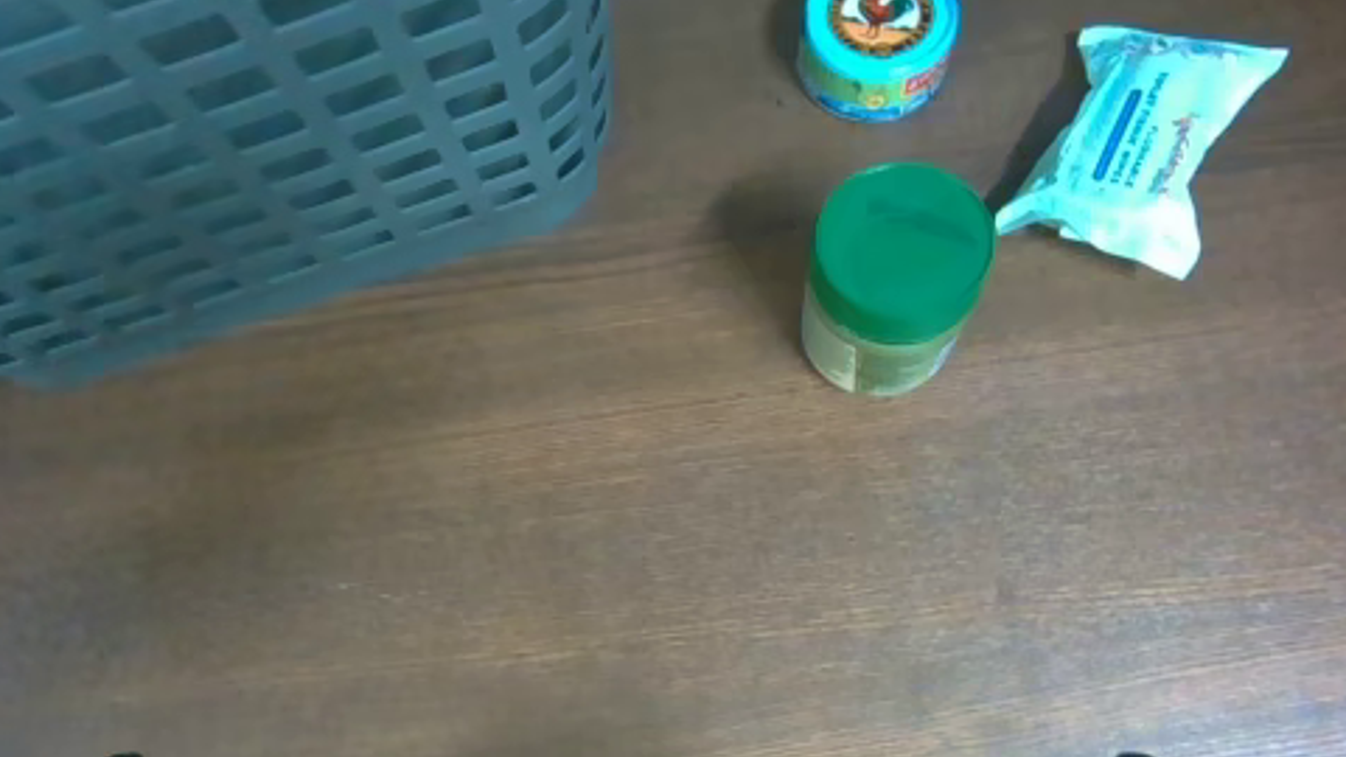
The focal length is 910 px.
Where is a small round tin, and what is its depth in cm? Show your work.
Pixel: (881, 12)
Endpoints: (803, 44), (952, 44)
Apparent span = 952 - 803 = 149 px
True span ~ 6.8 cm
Depth = focal length * true span / apparent span = 910 * 6.8 / 149 = 41.5 cm
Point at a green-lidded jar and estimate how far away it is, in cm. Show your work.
Pixel: (907, 236)
Endpoints: (855, 392), (930, 166)
Apparent span = sqrt((930 - 855)**2 + (392 - 166)**2) = 238 px
True span ~ 9.5 cm
Depth = focal length * true span / apparent span = 910 * 9.5 / 238 = 36.3 cm
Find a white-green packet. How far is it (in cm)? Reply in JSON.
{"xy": [1176, 82], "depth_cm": 40.0}
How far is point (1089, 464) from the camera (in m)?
0.390
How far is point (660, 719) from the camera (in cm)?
38.0
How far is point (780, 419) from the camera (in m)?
0.411
